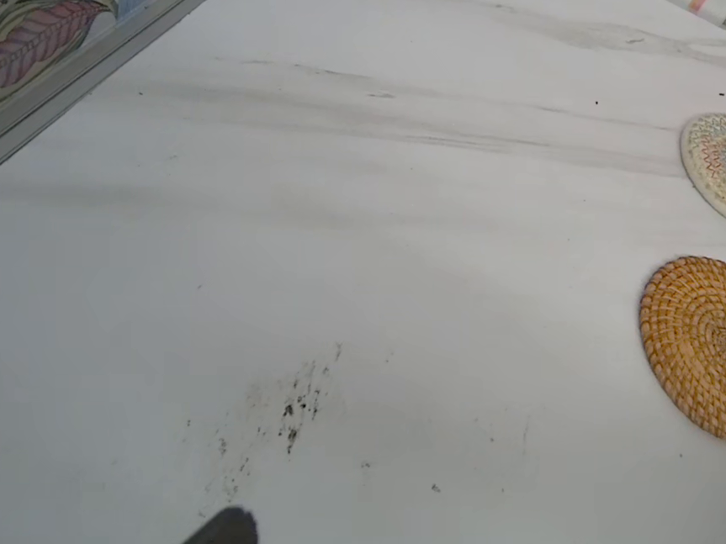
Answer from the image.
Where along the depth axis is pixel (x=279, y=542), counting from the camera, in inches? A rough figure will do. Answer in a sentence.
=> The range from the camera to pixel (x=279, y=542) is 10 in.
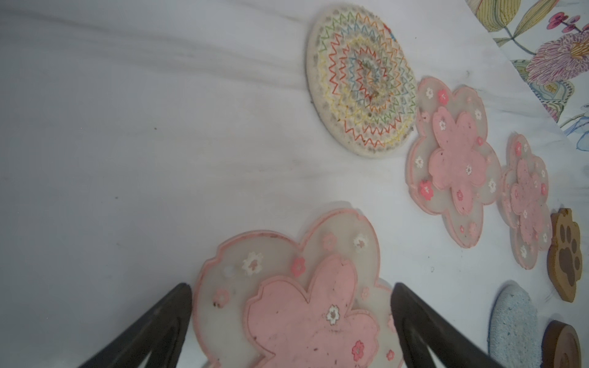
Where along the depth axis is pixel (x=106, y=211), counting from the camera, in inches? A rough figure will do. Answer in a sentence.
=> The range from the camera to pixel (x=106, y=211) is 3 in.
